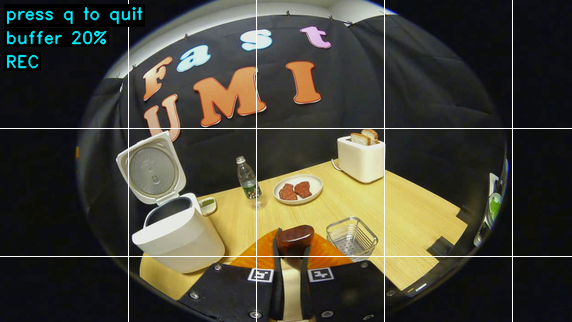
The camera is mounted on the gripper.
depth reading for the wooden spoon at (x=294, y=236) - 97 mm
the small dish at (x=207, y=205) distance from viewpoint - 586 mm
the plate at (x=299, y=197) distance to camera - 512 mm
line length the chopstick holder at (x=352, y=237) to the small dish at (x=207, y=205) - 618 mm
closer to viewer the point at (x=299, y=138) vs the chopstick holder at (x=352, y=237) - The chopstick holder at (x=352, y=237)
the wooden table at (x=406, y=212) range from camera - 269 mm
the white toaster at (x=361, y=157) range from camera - 461 mm
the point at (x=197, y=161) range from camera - 727 mm
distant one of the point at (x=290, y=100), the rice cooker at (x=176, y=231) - The point at (x=290, y=100)
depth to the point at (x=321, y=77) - 697 mm
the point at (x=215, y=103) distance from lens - 648 mm
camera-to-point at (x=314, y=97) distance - 731 mm
